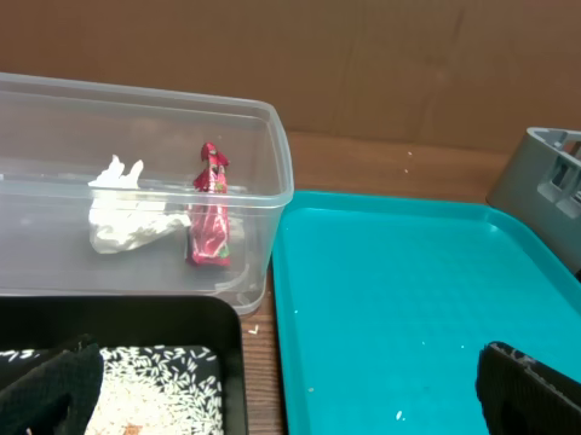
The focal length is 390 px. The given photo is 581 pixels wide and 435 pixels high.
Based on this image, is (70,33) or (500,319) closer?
(500,319)

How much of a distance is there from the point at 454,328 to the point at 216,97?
301 mm

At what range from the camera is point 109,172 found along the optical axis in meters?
0.34

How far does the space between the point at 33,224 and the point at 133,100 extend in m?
0.17

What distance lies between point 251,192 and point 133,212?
0.605 feet

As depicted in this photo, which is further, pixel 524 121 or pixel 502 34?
pixel 524 121

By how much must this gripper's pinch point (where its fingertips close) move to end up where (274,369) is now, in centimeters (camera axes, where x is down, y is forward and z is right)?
(7.1, 17.6, -1.1)

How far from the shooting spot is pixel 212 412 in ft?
0.77

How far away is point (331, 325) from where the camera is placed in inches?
12.13

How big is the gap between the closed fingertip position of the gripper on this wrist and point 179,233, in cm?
18.0

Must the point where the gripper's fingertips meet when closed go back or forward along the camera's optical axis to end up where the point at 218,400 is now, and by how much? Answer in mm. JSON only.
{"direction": "forward", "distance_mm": 148}

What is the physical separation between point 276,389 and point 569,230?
1.172 feet

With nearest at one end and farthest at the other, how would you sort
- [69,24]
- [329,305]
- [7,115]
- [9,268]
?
[9,268], [329,305], [7,115], [69,24]

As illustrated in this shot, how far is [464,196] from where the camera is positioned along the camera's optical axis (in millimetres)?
529

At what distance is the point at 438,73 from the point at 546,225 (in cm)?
27.9

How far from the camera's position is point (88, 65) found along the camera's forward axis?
53.8 cm

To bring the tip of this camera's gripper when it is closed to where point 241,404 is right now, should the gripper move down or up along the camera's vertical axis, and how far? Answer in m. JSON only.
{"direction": "down", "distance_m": 0.069}

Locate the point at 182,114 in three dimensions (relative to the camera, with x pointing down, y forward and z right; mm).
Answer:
(-101, 383, -105)

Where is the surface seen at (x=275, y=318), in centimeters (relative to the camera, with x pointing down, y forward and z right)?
(7.9, 30.7, -1.2)

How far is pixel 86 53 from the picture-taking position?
52.9cm

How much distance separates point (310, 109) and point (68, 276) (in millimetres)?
431

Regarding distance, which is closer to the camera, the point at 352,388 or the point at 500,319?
the point at 352,388

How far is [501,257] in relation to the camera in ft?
1.37

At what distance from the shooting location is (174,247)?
26.5cm

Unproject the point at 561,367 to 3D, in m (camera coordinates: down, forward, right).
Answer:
(0.119, 0.307, 0.214)

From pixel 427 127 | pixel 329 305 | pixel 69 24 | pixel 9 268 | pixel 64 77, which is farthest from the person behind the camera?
pixel 427 127

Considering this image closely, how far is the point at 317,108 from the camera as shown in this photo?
602 millimetres
